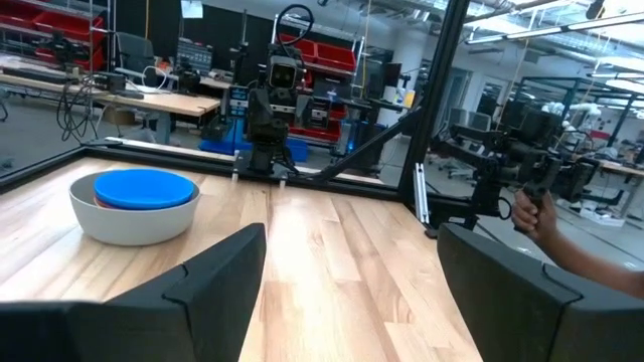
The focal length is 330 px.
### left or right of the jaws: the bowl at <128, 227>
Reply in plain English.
The side of the gripper that the bowl at <128, 227> is on is the left.

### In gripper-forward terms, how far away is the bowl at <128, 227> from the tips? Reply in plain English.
Ignoring sideways offset, the bowl at <128, 227> is ahead of the fingertips along the tool axis by 0.257 m.

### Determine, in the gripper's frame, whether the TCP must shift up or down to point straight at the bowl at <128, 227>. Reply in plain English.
For pointing at the bowl at <128, 227>, the required vertical shift in the gripper frame is down.

